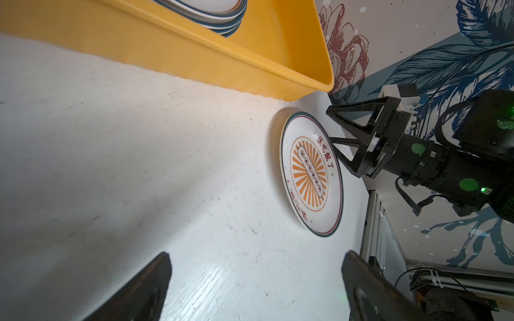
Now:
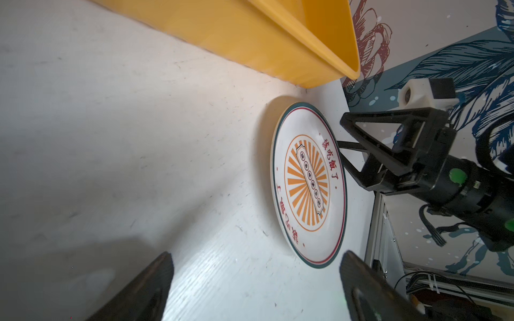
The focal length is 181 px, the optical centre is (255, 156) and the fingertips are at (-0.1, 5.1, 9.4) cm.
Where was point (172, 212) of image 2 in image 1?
[171, 215]
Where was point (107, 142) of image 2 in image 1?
[118, 161]
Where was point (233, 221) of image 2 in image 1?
[223, 220]
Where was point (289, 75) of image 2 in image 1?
[270, 92]
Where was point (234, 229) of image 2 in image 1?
[225, 228]
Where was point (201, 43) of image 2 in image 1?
[190, 77]
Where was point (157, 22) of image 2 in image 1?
[153, 66]
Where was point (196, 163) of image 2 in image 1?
[190, 173]
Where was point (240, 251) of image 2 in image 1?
[231, 247]
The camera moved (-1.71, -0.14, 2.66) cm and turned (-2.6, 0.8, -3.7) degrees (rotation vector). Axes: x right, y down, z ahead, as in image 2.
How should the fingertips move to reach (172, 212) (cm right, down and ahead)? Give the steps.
Match in image 1: (171, 215)
Lens distortion: small, but non-square pixels can throw off triangulation
Depth by eye: about 11.1 cm
Right of the camera: about -5.1 cm
Down from the camera: about 3.2 cm
Offset = (right, down, depth) - fingertips = (-5.1, 3.2, 11.1) - (-0.1, 5.1, 9.4) = (-5.0, -1.9, 1.7) cm
Between the fingers? no
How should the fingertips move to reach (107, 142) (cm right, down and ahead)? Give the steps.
Match in image 1: (118, 161)
Lens distortion: small
Corrected for the turn = (118, 161) rotated by (2.6, -0.8, 3.7) degrees = (114, 144)
Parallax in x = 114 - 107 = 7 px, too small to triangulate
Depth by eye: about 9.2 cm
Right of the camera = (x - centre x) * depth / focal length = (107 - 255) * 9.2 / 181 = -7.5 cm
Down from the camera = (y - centre y) * depth / focal length = (142 - 156) * 9.2 / 181 = -0.7 cm
Offset = (right, down, depth) - fingertips = (-7.5, -0.7, 9.2) - (-0.1, 5.1, 9.4) = (-7.4, -5.8, -0.2) cm
Between the fingers? no
